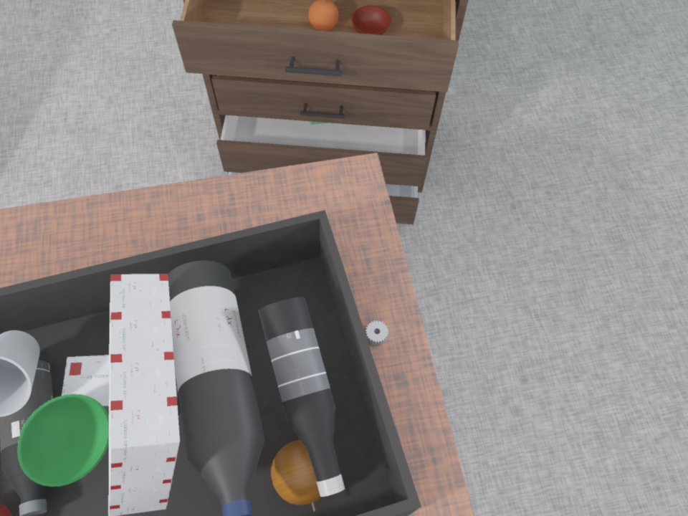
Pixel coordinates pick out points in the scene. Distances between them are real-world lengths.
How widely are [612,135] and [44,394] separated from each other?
1.78 metres

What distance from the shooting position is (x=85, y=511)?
788mm

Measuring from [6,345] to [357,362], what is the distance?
1.416 ft

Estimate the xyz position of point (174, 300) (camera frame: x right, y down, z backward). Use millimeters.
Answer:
(-211, 53, -770)

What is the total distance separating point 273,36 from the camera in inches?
45.19

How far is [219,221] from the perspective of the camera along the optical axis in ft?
3.23

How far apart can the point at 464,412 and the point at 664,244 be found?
0.79m

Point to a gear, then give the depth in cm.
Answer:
(378, 329), 89.4 cm

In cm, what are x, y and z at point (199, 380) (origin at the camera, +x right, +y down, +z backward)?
(-16.4, 13.9, -70.2)

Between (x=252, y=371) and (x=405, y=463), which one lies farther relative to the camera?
(x=252, y=371)

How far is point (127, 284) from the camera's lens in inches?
26.86

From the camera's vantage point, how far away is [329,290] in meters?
0.93

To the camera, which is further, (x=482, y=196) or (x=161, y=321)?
(x=482, y=196)

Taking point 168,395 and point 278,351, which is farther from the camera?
point 278,351

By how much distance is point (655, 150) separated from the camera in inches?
75.77

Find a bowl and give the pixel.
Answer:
(64, 440)

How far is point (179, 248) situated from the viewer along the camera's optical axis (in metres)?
0.83

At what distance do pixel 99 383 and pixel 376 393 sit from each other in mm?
352

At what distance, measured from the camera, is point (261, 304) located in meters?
0.92
